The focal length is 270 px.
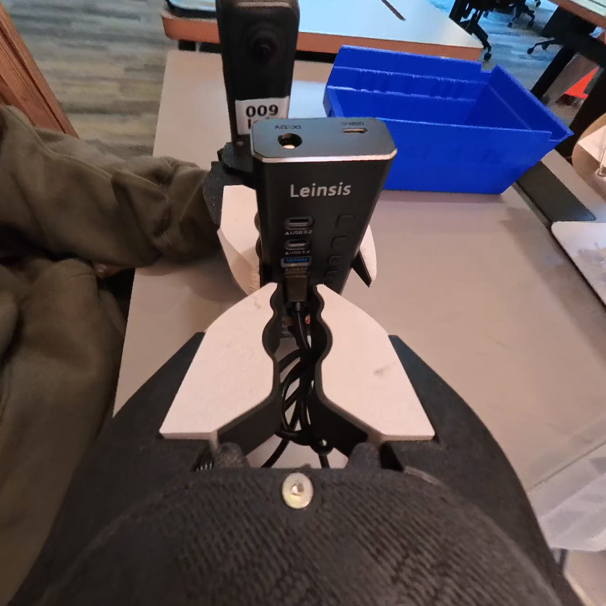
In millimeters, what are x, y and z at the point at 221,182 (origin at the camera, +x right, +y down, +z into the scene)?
(-56, -83, 183)

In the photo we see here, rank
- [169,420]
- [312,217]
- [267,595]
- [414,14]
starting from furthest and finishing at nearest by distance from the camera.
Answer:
[414,14], [312,217], [169,420], [267,595]

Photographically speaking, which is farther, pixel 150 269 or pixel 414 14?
pixel 414 14

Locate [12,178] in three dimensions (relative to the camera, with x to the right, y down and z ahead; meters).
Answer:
(-0.252, -0.108, 0.226)

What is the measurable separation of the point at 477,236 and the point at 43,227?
0.514 metres

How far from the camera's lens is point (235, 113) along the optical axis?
0.191m

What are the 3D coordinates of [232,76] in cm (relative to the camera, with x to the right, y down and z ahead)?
(-4.4, -14.2, 16.6)

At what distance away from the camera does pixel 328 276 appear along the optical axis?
15.0 centimetres

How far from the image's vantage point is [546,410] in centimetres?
27.0

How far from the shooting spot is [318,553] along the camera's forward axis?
0.042 metres

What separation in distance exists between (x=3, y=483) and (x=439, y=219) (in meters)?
0.513

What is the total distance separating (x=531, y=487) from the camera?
9.18 inches

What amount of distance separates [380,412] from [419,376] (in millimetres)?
19

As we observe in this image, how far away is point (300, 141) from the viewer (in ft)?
0.310

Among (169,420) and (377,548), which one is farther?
(169,420)

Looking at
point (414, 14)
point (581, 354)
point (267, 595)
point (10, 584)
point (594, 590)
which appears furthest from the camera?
point (414, 14)

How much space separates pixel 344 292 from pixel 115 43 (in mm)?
3104

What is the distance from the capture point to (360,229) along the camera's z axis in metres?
0.122

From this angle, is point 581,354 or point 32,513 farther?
point 581,354

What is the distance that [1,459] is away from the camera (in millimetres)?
162

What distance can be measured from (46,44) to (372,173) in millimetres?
3226

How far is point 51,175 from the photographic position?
233 mm

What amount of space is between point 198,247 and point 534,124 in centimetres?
51.6
